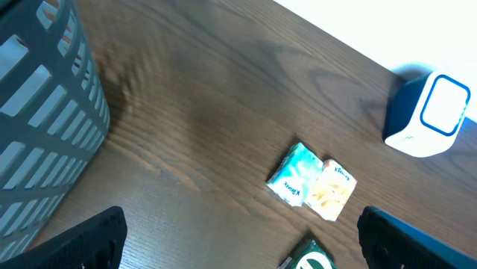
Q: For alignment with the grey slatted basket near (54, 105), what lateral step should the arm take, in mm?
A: left: 142 mm
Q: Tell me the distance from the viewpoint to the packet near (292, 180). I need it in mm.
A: 329 mm
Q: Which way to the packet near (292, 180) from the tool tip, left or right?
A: right
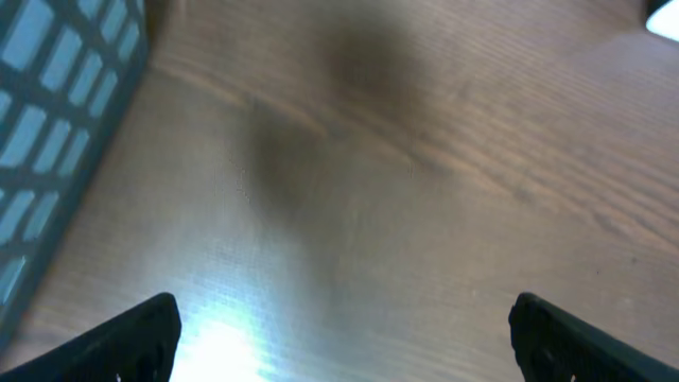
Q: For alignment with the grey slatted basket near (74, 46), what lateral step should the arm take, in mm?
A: left: 119 mm
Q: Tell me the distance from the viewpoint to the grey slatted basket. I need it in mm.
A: 152 mm
